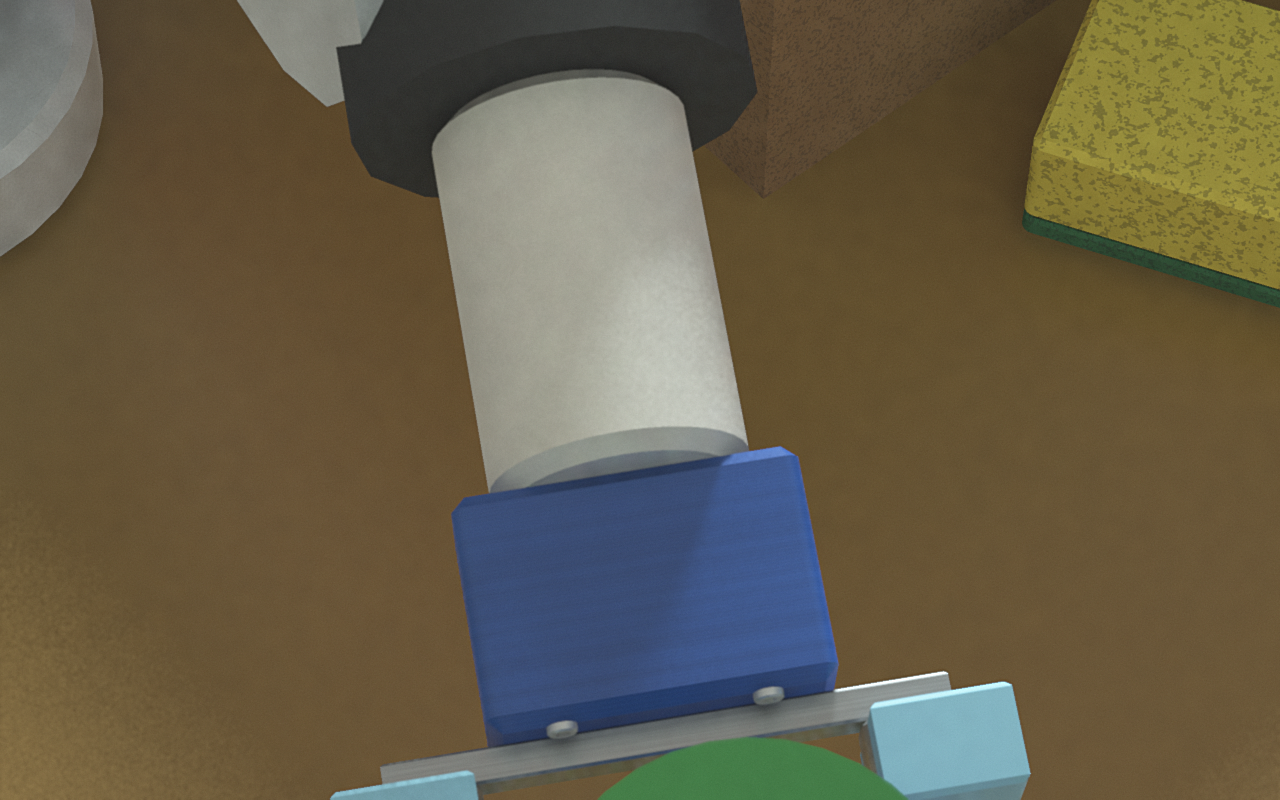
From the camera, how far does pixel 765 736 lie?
66.7 centimetres

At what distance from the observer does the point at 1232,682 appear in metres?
0.940

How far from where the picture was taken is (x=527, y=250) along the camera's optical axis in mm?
678

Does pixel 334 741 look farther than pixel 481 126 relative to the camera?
Yes

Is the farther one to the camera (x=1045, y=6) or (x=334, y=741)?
(x=1045, y=6)

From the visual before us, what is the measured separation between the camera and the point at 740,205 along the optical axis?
3.346 feet

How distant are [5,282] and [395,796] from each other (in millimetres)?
382

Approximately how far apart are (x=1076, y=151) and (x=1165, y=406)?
0.214 feet

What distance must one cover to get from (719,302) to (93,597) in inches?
11.89

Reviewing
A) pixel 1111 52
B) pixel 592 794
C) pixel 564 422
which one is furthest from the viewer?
pixel 1111 52

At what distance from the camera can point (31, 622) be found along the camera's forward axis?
946 mm

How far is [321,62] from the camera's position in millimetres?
722

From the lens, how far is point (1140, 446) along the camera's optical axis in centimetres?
97.8

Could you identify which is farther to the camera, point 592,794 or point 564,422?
point 592,794

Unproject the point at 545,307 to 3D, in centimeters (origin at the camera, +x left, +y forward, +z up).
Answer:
(1.6, 67.4, 1.5)

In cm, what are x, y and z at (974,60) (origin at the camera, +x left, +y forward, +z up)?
(-8.6, 104.8, 8.7)

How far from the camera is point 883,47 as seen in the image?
3.320 feet

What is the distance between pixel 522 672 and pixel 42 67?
38.1cm

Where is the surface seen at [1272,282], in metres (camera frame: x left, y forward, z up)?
(-0.154, 0.995, 0.029)

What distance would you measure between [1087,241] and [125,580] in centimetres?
25.1

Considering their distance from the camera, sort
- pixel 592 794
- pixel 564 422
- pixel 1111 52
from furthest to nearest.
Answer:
pixel 1111 52, pixel 592 794, pixel 564 422

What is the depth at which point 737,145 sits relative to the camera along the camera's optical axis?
101.6 centimetres

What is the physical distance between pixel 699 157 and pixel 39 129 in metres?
0.165
